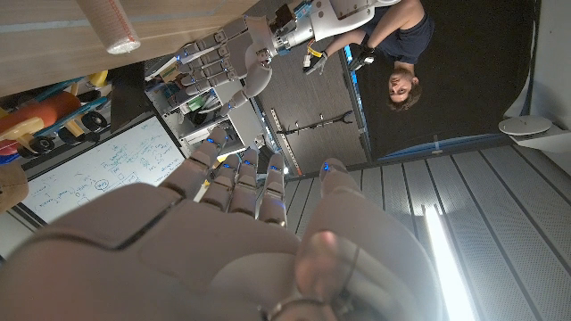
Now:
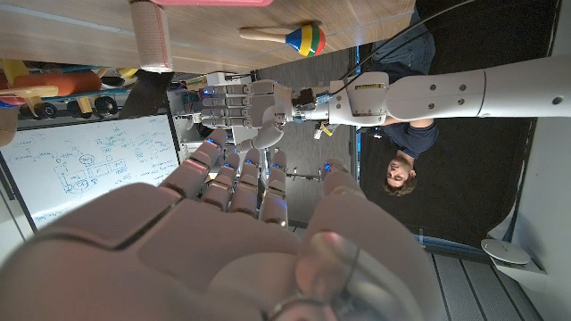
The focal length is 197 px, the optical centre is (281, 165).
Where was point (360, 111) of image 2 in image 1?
[345, 11]
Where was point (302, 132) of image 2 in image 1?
[292, 82]
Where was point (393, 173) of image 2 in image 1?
[395, 88]
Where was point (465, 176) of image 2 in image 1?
[471, 63]
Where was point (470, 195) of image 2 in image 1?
[480, 82]
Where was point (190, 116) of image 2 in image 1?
[178, 109]
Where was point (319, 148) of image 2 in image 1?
[314, 92]
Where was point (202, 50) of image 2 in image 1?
[161, 20]
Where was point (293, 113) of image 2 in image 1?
[276, 44]
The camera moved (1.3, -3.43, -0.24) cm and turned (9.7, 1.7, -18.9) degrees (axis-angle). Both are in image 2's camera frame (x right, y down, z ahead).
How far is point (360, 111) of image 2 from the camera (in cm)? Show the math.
Match in image 1: (345, 11)
Lens distortion: small, but non-square pixels can throw off triangulation
Depth ≈ 33.6 cm
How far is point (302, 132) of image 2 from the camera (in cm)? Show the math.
Match in image 1: (292, 82)
Lens distortion: small, but non-square pixels can throw off triangulation
Depth ≈ 191.3 cm
